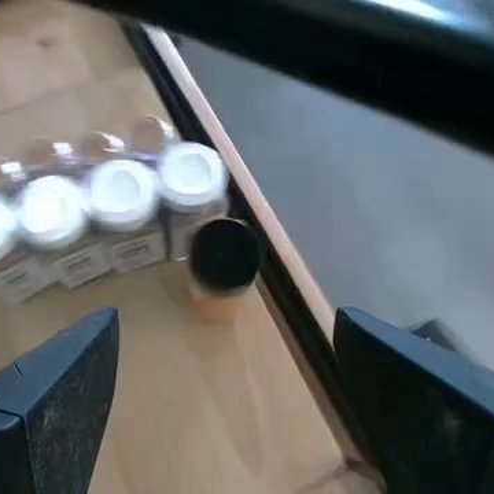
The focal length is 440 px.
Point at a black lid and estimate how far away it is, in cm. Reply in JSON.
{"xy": [225, 249], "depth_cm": 26.4}
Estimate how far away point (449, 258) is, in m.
1.317
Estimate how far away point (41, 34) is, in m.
0.510
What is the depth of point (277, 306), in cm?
37.5
